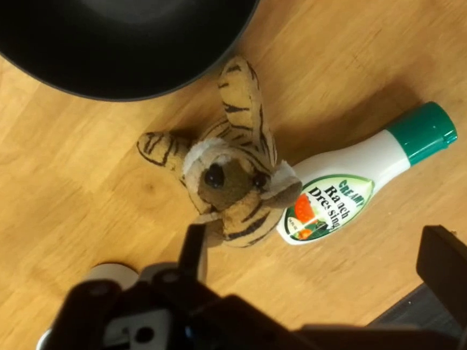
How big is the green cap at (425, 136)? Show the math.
True size ≈ 3.4 cm
Opposite edges: (410, 111), (435, 152)
Apparent size = √((435 - 410)² + (152 - 111)²) = 48 px
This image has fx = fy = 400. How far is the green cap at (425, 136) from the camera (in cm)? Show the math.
Depth = focal length × true size / apparent size = 400 × 3.4 / 48 = 28.3 cm
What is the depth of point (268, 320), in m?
0.09
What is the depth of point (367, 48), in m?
0.28
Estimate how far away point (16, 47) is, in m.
0.22
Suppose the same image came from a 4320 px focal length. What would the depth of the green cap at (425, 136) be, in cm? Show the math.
Depth = focal length × true size / apparent size = 4320 × 3.4 / 48 = 306.0 cm
